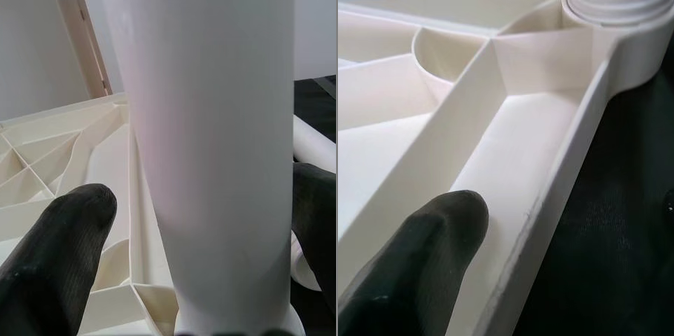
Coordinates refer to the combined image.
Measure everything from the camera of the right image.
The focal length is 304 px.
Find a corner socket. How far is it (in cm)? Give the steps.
Location: (622, 22)
Edges: (568, 13), (664, 13)
Span in the image = 664 - 568 = 96 px
Physical span: about 4.6 cm
Depth = focal length * physical span / span in the image = 304 * 4.6 / 96 = 14.6 cm
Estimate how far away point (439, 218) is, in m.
0.07
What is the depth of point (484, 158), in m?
0.16
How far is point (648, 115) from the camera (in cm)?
16.4
